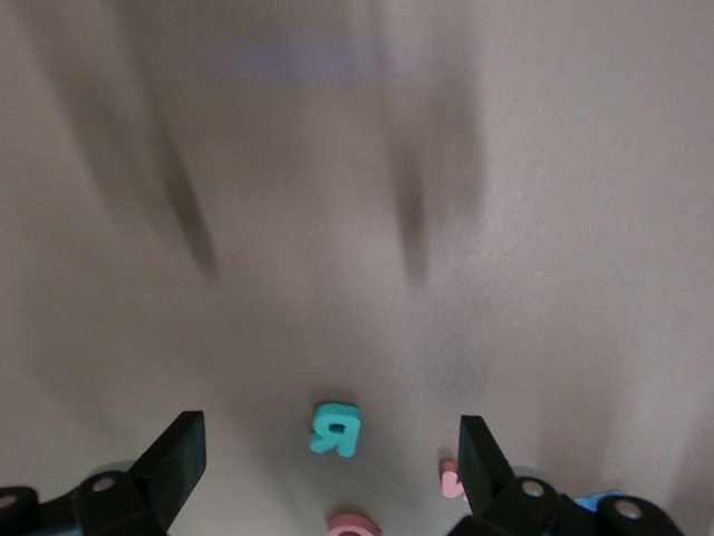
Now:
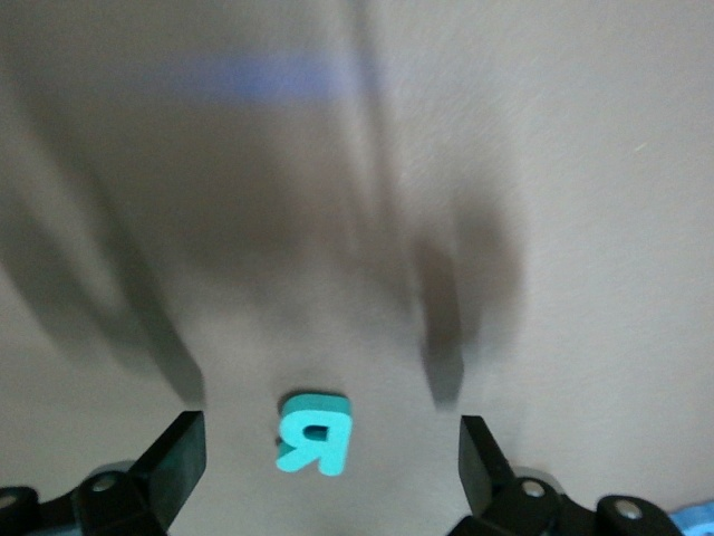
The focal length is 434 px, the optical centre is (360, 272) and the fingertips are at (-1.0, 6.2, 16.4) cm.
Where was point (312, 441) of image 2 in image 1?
[334, 434]
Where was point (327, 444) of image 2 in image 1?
[344, 436]
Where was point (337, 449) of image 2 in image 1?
[350, 439]
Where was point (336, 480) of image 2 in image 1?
[350, 459]
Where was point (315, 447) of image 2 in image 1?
[335, 437]
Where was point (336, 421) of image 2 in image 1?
[350, 422]
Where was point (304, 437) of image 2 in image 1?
[328, 430]
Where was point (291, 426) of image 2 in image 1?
[320, 423]
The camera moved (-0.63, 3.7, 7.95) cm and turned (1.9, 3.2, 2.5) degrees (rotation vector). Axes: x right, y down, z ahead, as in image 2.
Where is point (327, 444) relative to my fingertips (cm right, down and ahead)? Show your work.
Same point in image 1: (344, 436)
Lens distortion: small
Corrected for the turn = (344, 436) rotated by (-1.9, -3.2, -2.5) degrees = (327, 454)
Shift in y = 454 − 444 = 10 px
Pixels from centre = 454 − 272 = 182 px
Depth = (focal length × move down − pixels from centre × move ahead) ÷ shift = (434 × 3.7 − 182 × 7.95) ÷ 10 = (1605.8 − 1446.9) ÷ 10 = 158.9 ÷ 10 = 15.9 cm
Right of the camera = (x − centre x) × depth ÷ focal length = (327 − 360) × 15.9 ÷ 434 = -1.2 cm
Down from the camera = (y − centre y) × depth ÷ focal length = (444 − 272) × 15.9 ÷ 434 = 6.3 cm
From the fingertips = (right, down, depth) − fingertips = (-1.2, 6.3, 15.9) − (-1.0, 6.2, 16.4) = (-0.2, 0.1, -0.5) cm
Between the fingers? yes
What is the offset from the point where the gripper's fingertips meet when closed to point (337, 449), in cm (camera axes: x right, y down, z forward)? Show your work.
Same point in image 1: (350, 439)
Lens distortion: small
Corrected for the turn = (350, 439) rotated by (-1.9, -3.2, -2.5) degrees = (333, 457)
Shift in y = 457 − 449 = 8 px, too small to triangulate
Estimated depth ≈ 15.9 cm
Right of the camera = (x − centre x) × depth ÷ focal length = (337 − 360) × 15.9 ÷ 434 = -0.8 cm
Down from the camera = (y − centre y) × depth ÷ focal length = (449 − 272) × 15.9 ÷ 434 = 6.5 cm
From the fingertips = (right, down, depth) − fingertips = (-0.8, 6.5, 15.9) − (-1.0, 6.2, 16.4) = (0.2, 0.3, -0.5) cm
Between the fingers? yes
